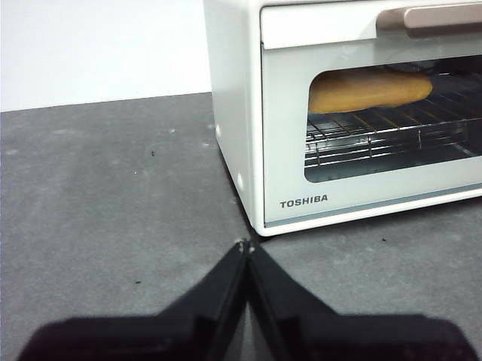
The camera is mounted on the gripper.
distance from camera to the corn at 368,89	33.3 cm
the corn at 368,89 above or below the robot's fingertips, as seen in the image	above
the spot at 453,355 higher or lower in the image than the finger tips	lower
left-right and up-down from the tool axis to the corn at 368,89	right 11.7 cm, up 3.8 cm
